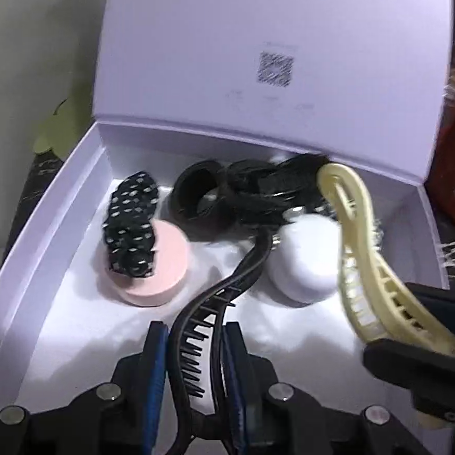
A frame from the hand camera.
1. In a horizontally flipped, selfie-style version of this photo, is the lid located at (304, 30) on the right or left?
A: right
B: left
B
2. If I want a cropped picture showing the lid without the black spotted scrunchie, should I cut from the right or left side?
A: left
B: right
A
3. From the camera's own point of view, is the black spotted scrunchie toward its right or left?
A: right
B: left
B
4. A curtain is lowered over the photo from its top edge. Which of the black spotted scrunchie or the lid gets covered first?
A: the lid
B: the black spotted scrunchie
A
